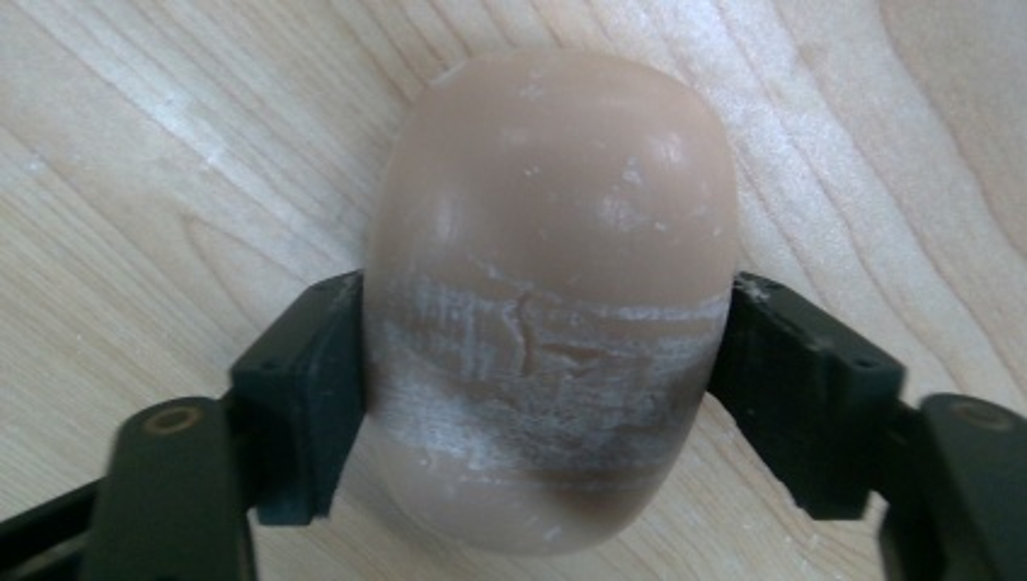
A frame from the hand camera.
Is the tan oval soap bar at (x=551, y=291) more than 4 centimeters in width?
yes
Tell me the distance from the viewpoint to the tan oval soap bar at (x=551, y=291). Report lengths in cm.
7.0 centimeters
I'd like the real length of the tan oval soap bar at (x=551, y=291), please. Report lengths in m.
0.078 meters
